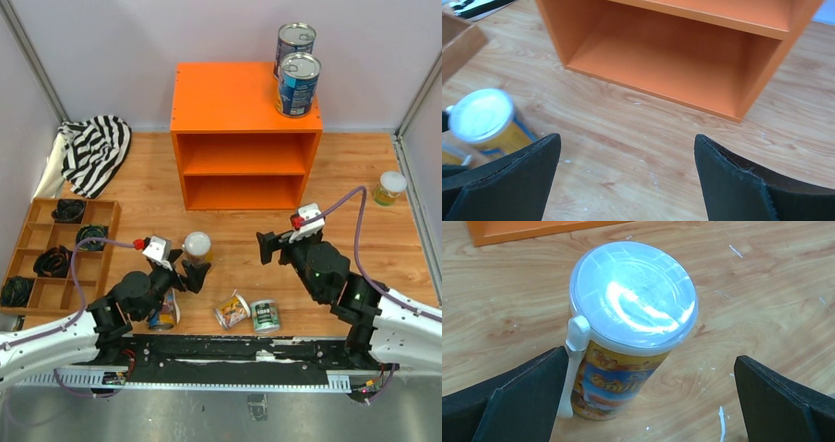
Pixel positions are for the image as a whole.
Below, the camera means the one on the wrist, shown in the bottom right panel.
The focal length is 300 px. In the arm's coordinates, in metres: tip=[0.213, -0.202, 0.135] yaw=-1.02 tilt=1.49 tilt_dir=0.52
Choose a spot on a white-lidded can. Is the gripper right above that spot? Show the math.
White-lidded can: pixel (632, 301)
Going straight down, the gripper lands at: (650, 359)
Offset right in the image ≈ -0.015 m
Offset up in the image ≈ 0.019 m
Image right, in the arm's axes = (cos(yaw), sin(yaw)) = (cos(-1.02), sin(-1.02)) = (0.523, -0.852)
Image up, in the arm's axes = (-sin(yaw), cos(yaw)) = (0.852, 0.523)
Move = offset right * image right + offset up * image up = -0.015 * (0.523, -0.852) + 0.019 * (0.852, 0.523) = (0.008, 0.023) m
Target = tip + move = (0.213, -0.202) + (0.008, 0.023) = (0.221, -0.179) m
Length of the move = sqrt(0.008^2 + 0.023^2) = 0.024 m
Lined up (within 0.02 m)? 0.024 >= 0.02, so no
